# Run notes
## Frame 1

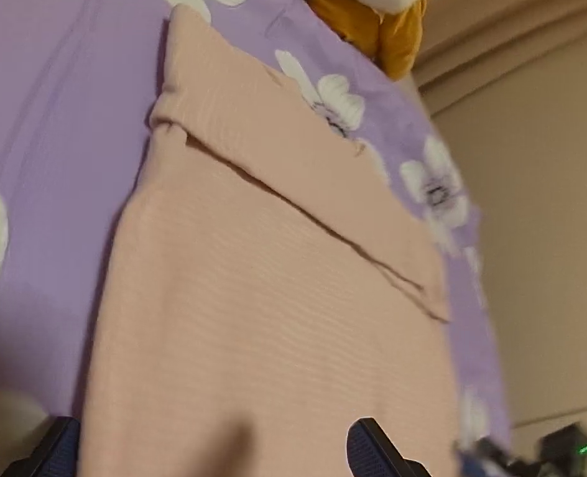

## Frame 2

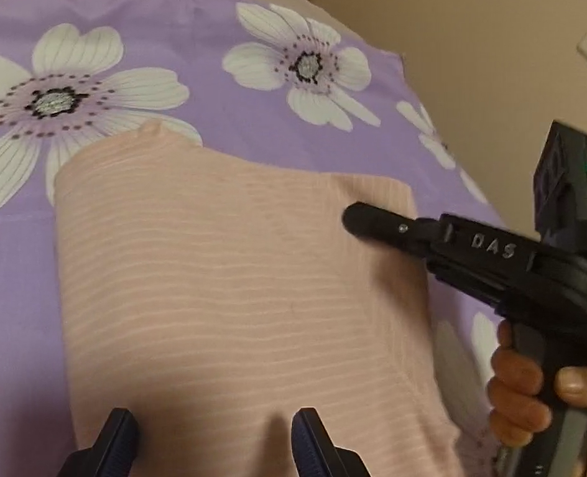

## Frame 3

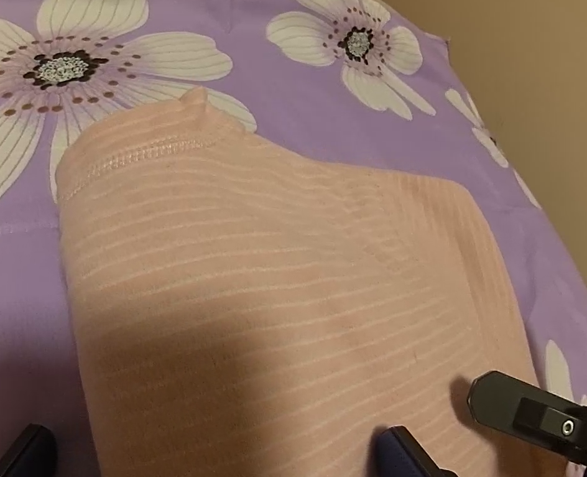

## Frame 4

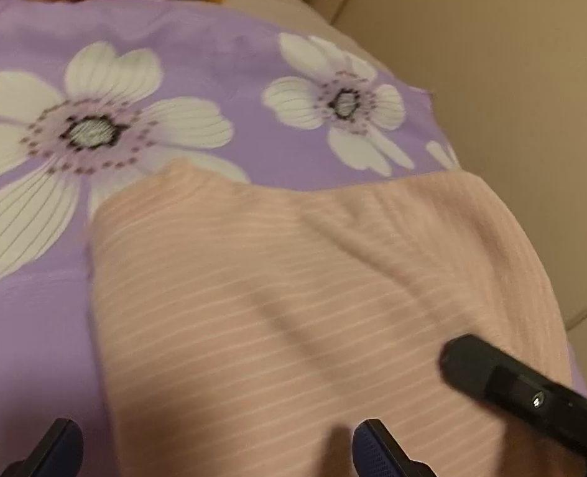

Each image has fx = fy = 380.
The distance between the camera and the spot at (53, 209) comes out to 188 millimetres.
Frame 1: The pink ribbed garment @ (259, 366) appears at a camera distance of 167 millimetres.
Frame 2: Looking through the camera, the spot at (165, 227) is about 162 millimetres away.
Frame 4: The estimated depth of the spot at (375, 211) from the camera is 186 millimetres.
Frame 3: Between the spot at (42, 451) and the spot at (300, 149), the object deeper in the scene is the spot at (300, 149).
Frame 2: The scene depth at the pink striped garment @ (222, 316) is 146 millimetres.
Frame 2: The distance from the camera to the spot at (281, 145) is 349 millimetres.
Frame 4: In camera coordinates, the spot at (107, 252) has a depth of 155 millimetres.
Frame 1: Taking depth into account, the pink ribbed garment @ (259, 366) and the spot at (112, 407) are 76 millimetres apart.
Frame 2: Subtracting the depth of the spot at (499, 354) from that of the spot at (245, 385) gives -52 millimetres.
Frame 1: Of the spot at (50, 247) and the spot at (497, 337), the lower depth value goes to the spot at (50, 247).
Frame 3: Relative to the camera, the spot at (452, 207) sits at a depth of 195 millimetres.
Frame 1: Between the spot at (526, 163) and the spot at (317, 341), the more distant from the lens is the spot at (526, 163).
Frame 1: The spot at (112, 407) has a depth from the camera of 104 millimetres.
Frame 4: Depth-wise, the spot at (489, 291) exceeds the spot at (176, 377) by 49 millimetres.
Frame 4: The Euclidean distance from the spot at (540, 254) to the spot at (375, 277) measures 897 millimetres.
